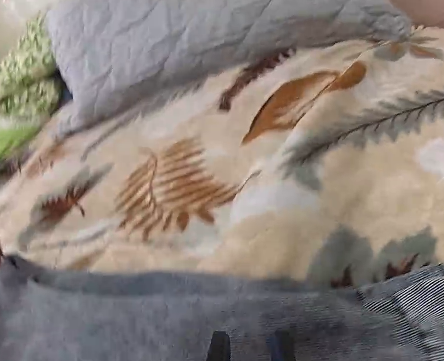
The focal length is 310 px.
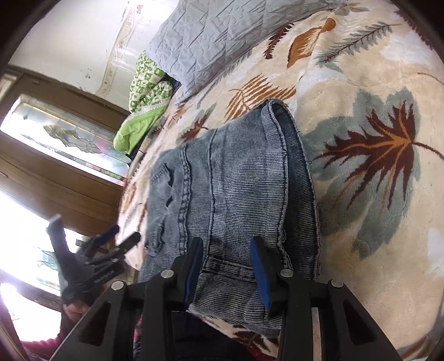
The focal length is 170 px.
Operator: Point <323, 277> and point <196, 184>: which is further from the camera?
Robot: point <196, 184>
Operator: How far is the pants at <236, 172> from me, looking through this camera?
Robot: 12 centimetres
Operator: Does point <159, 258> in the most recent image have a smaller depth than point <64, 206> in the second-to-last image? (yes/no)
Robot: yes
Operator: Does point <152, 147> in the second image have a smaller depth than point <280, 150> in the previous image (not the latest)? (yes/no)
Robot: no
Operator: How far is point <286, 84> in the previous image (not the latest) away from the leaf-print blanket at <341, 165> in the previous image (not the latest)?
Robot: 19 centimetres
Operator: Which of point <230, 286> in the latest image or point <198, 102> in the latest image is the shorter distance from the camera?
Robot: point <230, 286> in the latest image
